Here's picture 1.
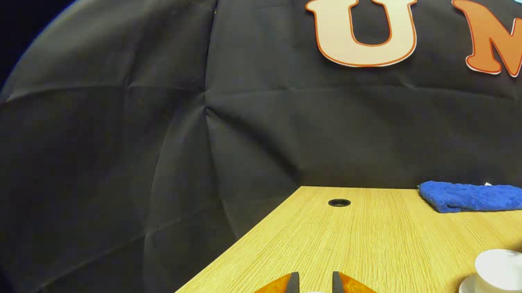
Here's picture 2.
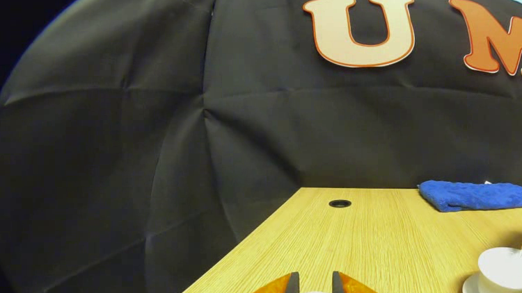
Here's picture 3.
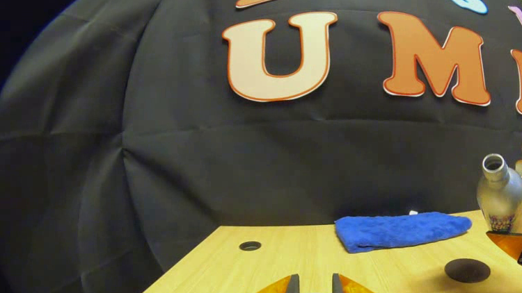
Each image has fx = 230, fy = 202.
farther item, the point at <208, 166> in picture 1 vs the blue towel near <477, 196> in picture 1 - the point at <208, 166> in picture 1
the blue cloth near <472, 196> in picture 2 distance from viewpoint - 332 millimetres
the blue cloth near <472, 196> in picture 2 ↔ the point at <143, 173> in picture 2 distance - 772 millimetres
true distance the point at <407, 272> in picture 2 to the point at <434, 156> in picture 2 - 442 millimetres
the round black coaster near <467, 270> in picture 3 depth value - 199 millimetres
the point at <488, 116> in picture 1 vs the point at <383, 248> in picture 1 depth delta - 92 millimetres
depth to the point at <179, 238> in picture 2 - 519 millimetres
